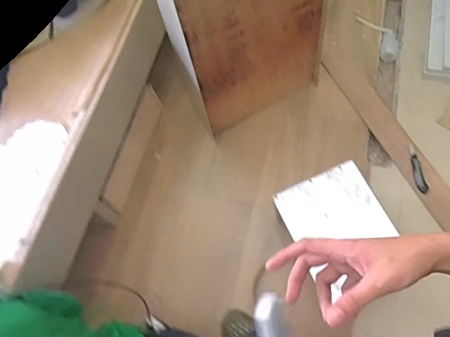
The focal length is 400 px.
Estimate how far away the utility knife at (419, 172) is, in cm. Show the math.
Opposite edges: (410, 147), (426, 194)
Real size across the line of sight ~ 17.9 cm
Size in the image = sqrt((426 - 410)**2 + (194 - 147)**2) = 50 px
Depth = focal length * real size / size in the image = 400 * 17.9 / 50 = 143.2 cm
